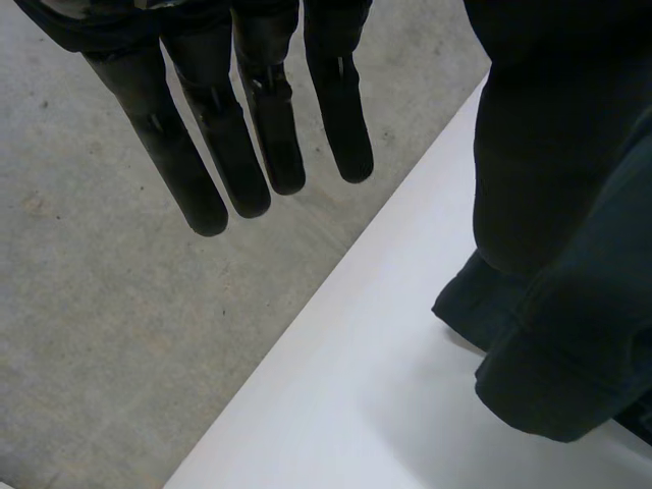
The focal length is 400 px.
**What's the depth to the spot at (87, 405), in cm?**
58.7

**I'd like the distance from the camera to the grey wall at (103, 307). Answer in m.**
0.591

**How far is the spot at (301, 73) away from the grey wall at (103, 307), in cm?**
48.9

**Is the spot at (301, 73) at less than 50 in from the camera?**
yes

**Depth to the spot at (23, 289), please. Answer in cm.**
56.0

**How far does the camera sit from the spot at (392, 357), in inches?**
14.1

